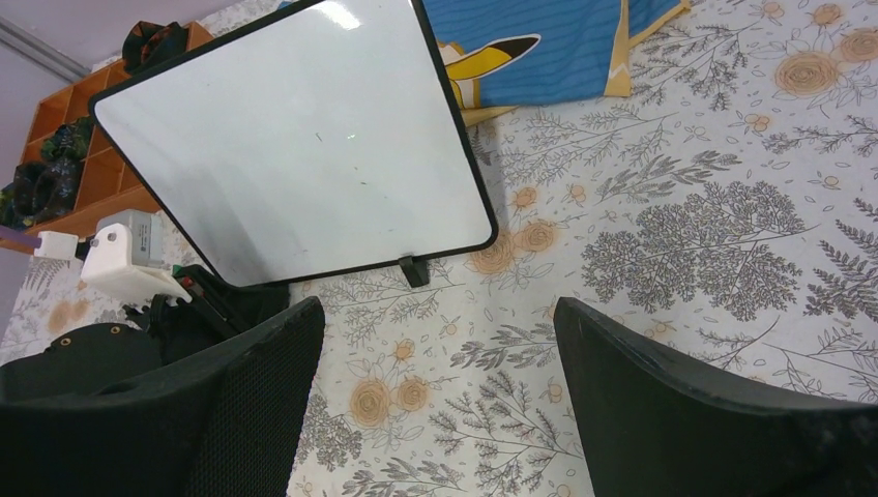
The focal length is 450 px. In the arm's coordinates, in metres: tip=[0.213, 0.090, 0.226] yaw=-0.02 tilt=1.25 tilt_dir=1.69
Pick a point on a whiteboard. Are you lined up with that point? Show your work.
Whiteboard: at (291, 142)
Where the gripper would land if it went straight down: (553, 369)
Offset right in the picture ≈ -0.164 m
Offset up in the picture ≈ 0.165 m
Picture right, in the arm's axes = (cos(yaw), sin(yaw)) = (cos(-0.02), sin(-0.02)) = (1.000, -0.020)
Picture up, in the arm's axes = (-sin(yaw), cos(yaw)) = (0.020, 1.000)
Move = offset right × picture right + offset up × picture up = -0.164 × (1.000, -0.020) + 0.165 × (0.020, 1.000) = (-0.161, 0.168) m
Goal = tip + move = (0.213, 0.090) + (-0.161, 0.168) = (0.052, 0.258) m
Distance to move = √((-0.161)² + 0.168²) = 0.233 m
Lined up (within 0.02 m)? 0.233 ≥ 0.02, so no
